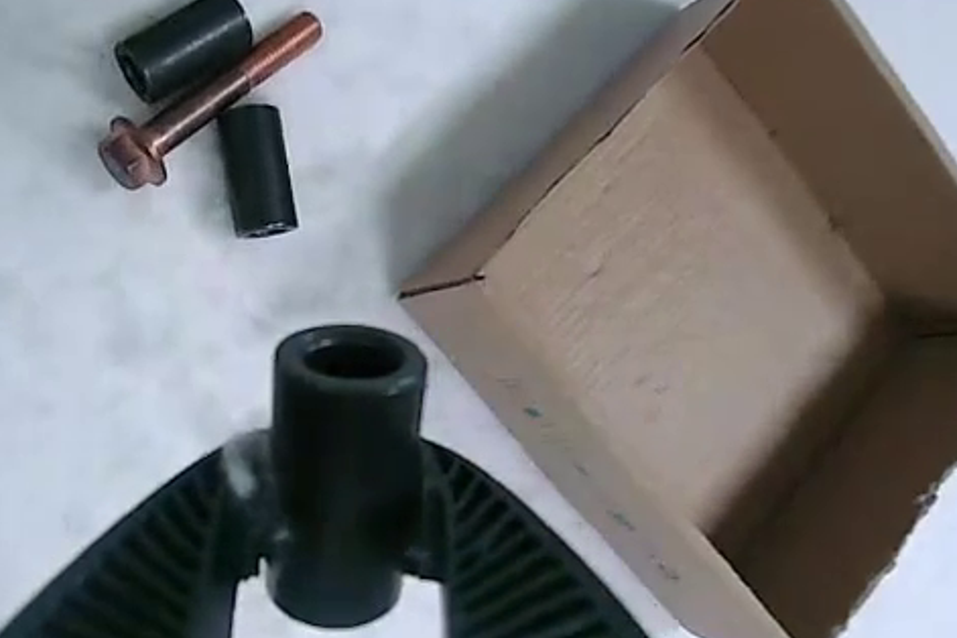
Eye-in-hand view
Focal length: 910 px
Prompt: To pick up the upright black sleeve, how wide is it across?
Response: Around 2.0 cm.

Prompt: From the camera, how far is the upright black sleeve?
Response: Around 11.2 cm.

Prompt: What's the spatial distance between the upright black sleeve seen at (348,421) and the open cardboard box seen at (584,417)?
Response: Around 13.1 cm.

Prompt: Length of the upright black sleeve?
Response: Around 4.1 cm.

Prompt: The copper bolt is how far from the camera?
Response: Around 24.3 cm.

